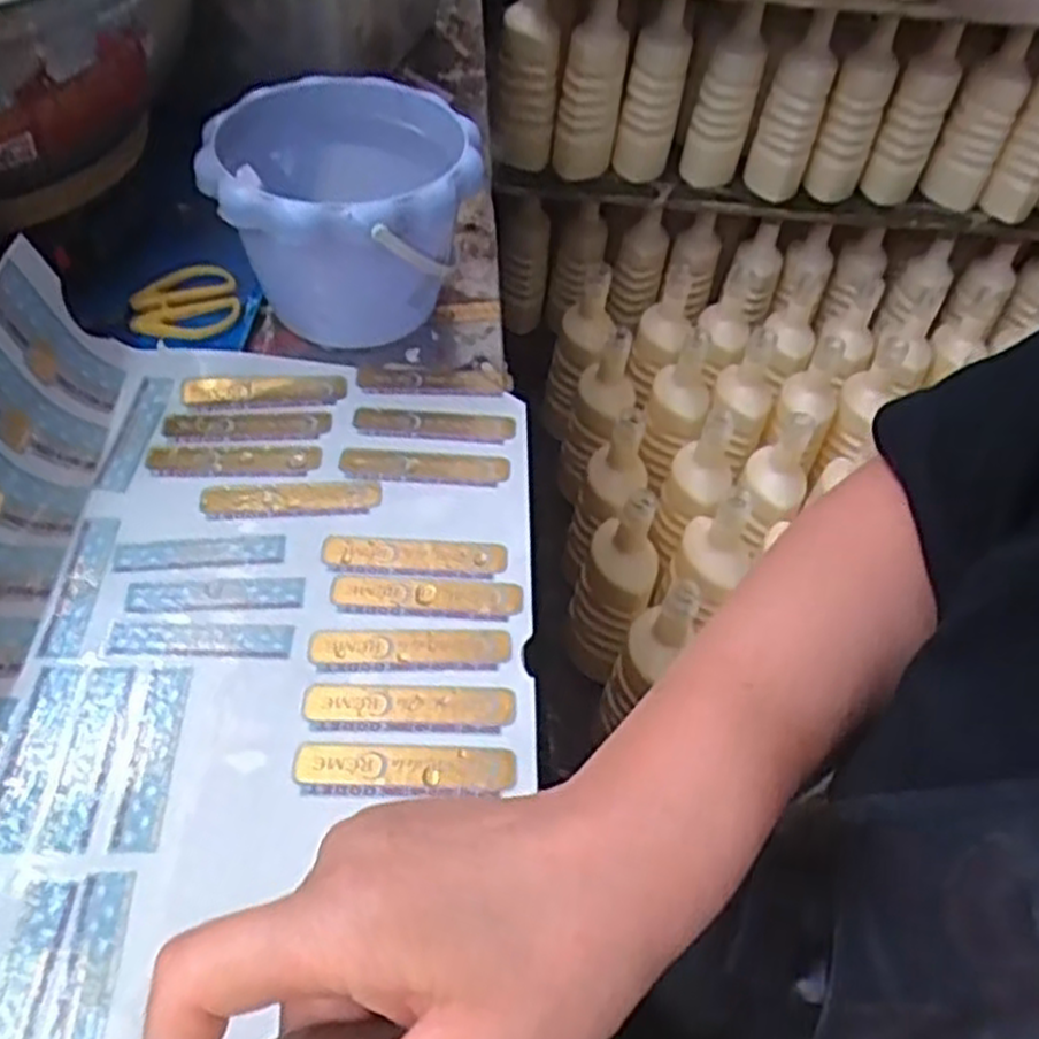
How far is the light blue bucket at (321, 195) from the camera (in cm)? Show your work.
Edges: (194, 179), (483, 179)
True size: about 17.1 cm
Size in the image = 483 - 194 = 289 px
Focal length: about 920 px
Depth = focal length * true size / size in the image = 920 * 17.1 / 289 = 54.4 cm
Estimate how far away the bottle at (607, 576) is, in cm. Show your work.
Edges: (647, 490), (583, 674)
True size: about 19.9 cm
Size in the image = sqrt((647 - 583)^2 + (674 - 490)^2) = 195 px
Depth = focal length * true size / size in the image = 920 * 19.9 / 195 = 93.9 cm
